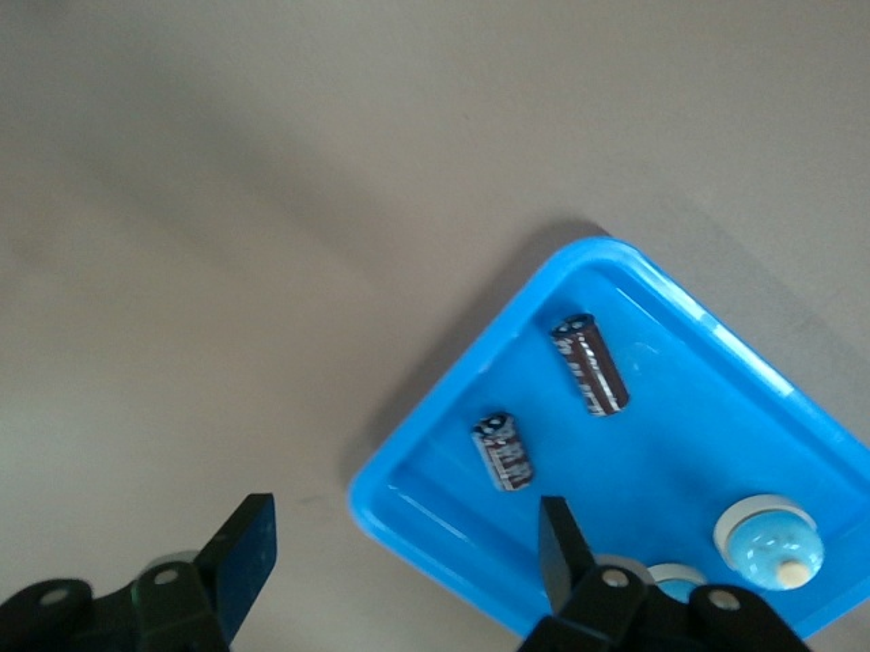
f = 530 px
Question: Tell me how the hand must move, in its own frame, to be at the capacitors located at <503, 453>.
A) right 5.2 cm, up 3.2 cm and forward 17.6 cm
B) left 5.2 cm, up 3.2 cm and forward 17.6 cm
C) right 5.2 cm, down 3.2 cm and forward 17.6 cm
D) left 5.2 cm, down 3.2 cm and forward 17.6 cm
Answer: C

